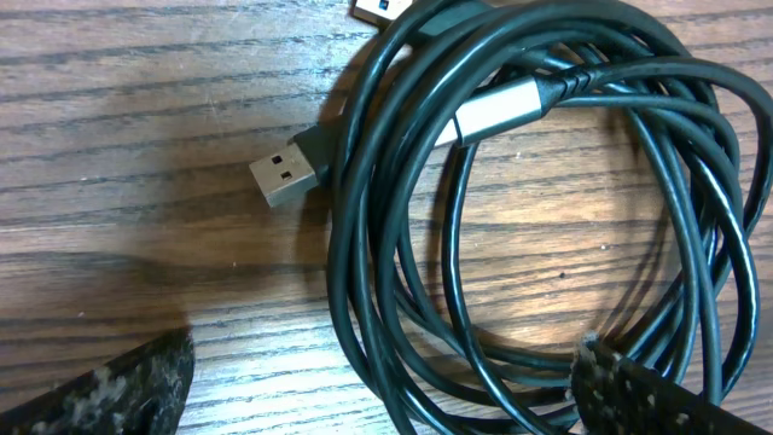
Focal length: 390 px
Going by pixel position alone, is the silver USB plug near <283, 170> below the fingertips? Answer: No.
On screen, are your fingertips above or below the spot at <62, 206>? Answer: Below.
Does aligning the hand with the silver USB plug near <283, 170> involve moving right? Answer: No.
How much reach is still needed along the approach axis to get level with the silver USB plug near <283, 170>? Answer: 14 mm.
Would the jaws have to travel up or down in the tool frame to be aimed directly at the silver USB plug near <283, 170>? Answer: Up.
